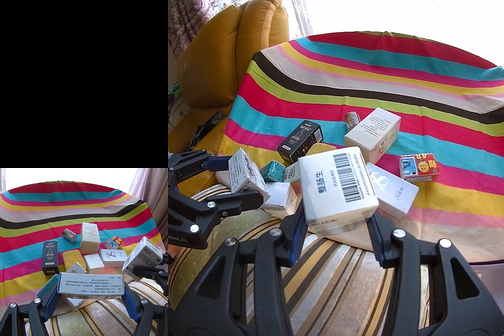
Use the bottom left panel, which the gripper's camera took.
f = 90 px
> State how much farther from the camera point (144, 212) is than the striped cloth located at (31, 215). No need to be exact.
3 inches
> State how much farther from the camera the black box located at (50, 256) is than the striped cushion located at (107, 322). No need to be exact.
3 inches
> State how much farther from the camera the silver wrapped roll located at (69, 235) is than the blue-and-white medicine box located at (90, 284). No need to be exact.
8 inches
> State how much farther from the camera point (96, 190) is than point (68, 230). No need to be exact.
11 inches
> does the red-and-blue box located at (114, 243) exceed 20 inches in distance from the camera
No
